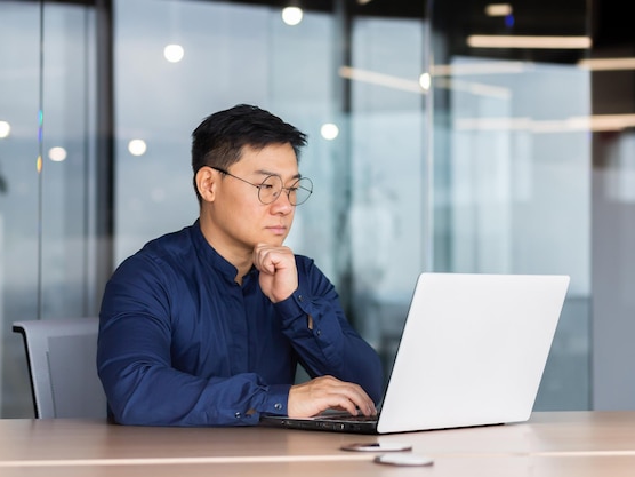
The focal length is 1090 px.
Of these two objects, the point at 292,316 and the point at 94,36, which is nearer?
the point at 292,316

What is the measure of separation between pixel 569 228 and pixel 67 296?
8.28ft

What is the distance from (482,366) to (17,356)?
3.42 m

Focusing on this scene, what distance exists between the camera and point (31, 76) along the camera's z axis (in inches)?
198

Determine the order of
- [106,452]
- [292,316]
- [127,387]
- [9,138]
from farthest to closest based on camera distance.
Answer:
[9,138] > [292,316] > [127,387] > [106,452]

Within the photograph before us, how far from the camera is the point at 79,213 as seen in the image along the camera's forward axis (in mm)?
5063

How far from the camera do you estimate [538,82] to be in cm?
559

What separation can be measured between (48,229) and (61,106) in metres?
0.57

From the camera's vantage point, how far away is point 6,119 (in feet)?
16.4

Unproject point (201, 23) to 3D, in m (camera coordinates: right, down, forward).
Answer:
(-0.56, -1.03, 5.25)

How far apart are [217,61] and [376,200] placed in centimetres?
103

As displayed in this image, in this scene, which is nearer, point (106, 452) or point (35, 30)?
point (106, 452)

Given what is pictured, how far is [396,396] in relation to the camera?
1896 mm

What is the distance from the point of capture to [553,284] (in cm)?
207

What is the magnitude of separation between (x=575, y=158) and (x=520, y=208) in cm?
40

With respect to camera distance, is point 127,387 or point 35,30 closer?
point 127,387

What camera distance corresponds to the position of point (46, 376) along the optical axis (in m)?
2.54

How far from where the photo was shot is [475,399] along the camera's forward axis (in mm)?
2062

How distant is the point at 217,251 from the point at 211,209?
0.10 metres

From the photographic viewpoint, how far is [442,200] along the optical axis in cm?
548

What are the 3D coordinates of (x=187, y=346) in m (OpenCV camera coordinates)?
(-0.30, 0.25, 2.53)

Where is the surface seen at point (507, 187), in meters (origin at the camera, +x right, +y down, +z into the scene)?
(0.97, -0.26, 5.54)

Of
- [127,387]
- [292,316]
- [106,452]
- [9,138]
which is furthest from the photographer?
[9,138]
